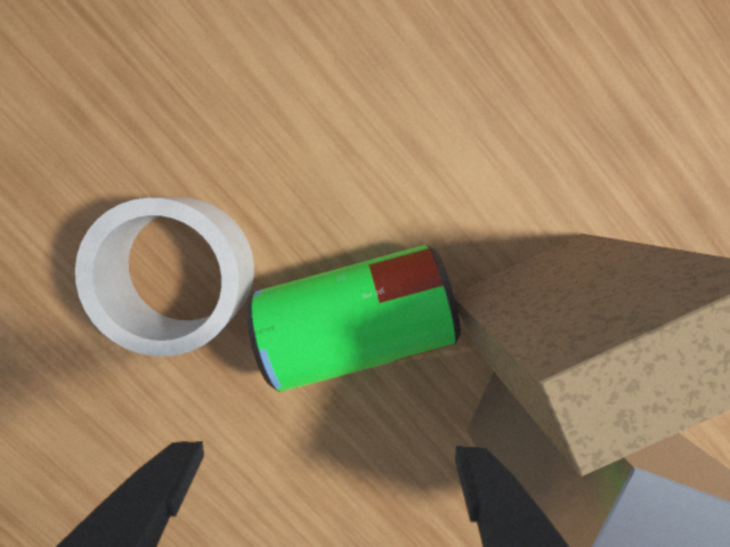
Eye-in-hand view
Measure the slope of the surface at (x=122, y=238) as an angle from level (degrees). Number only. 90
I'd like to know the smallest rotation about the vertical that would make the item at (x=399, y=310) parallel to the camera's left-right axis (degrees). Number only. 15
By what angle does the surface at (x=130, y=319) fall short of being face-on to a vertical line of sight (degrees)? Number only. 90
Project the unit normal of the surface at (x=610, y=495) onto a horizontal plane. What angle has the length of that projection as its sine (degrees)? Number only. 89
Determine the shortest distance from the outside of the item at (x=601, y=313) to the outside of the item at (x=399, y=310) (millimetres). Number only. 7
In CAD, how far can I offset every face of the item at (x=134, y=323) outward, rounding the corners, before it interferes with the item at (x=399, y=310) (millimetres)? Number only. 5
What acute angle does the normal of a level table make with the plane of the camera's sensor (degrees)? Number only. 81
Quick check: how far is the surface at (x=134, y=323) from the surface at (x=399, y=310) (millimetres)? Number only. 169
